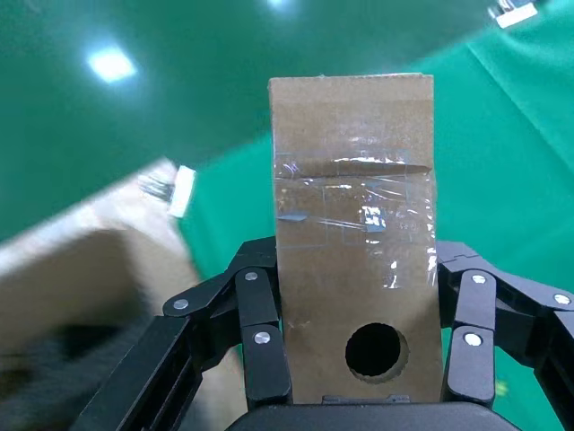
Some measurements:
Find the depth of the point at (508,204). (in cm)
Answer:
51.9 centimeters
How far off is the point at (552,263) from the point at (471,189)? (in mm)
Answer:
147 millimeters
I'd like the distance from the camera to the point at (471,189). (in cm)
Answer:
52.6 centimeters
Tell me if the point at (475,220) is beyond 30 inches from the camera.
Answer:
no
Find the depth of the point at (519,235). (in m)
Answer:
0.509 meters
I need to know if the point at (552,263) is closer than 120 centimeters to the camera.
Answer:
yes
